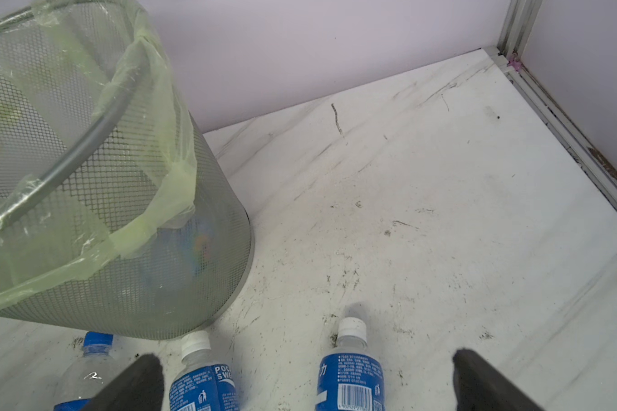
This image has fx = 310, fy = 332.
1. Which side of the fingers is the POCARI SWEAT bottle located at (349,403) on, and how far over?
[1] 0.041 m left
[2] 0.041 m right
2
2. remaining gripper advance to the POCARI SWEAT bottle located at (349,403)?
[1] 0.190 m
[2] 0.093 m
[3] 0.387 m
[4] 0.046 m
2
